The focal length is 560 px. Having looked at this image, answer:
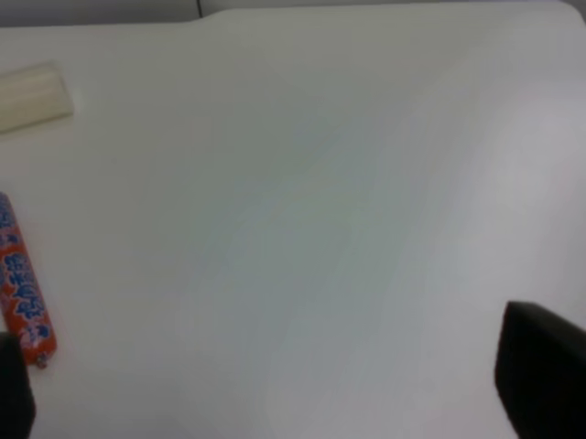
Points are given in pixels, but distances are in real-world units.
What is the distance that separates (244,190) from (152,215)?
3.07 inches

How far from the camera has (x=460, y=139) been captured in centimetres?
49.9

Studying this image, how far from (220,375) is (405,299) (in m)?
0.142

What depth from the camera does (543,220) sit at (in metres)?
0.448

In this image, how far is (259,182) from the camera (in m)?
0.476

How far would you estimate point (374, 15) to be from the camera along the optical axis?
0.604 metres

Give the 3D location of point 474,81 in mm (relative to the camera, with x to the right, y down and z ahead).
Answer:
(168, -143, 541)

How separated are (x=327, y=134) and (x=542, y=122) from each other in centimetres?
19.4

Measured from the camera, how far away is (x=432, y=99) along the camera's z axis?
1.736ft

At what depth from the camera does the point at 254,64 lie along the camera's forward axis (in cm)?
56.3

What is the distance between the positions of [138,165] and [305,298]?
19.4 centimetres

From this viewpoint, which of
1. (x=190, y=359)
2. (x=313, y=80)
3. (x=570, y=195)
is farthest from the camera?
(x=313, y=80)

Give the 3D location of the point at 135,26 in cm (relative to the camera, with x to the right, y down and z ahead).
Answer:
(-17.3, -21.7, 60.1)

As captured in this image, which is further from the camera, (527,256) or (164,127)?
(164,127)

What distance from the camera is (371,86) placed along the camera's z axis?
0.542m

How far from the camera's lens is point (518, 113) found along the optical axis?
516mm

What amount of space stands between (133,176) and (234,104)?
0.393 ft

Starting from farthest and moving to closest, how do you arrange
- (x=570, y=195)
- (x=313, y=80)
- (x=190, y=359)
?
(x=313, y=80) > (x=570, y=195) > (x=190, y=359)

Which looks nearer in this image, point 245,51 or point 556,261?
point 556,261

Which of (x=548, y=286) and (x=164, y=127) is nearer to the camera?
(x=548, y=286)

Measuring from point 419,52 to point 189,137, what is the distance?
0.247 meters

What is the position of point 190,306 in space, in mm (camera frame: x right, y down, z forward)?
(-79, 55, 410)

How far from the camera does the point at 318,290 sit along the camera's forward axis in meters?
0.416
